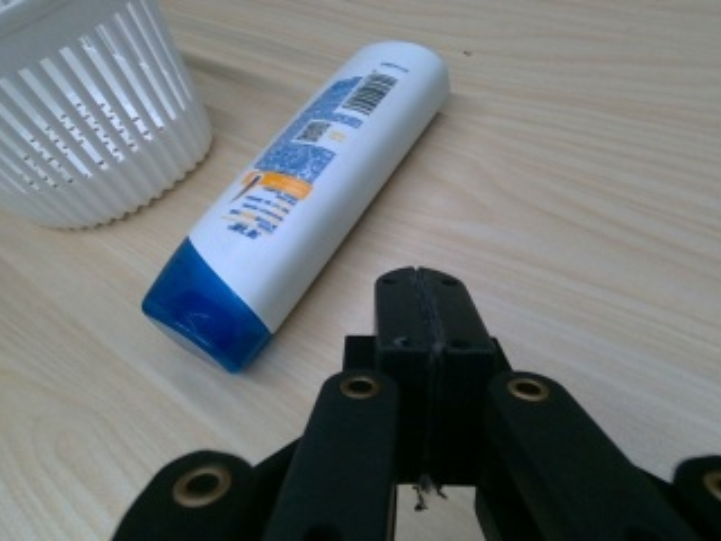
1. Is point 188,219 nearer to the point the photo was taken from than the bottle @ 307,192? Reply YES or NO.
NO
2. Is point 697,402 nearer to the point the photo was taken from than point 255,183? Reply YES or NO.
YES
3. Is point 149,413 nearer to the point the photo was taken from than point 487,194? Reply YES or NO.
YES
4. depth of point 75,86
193 mm
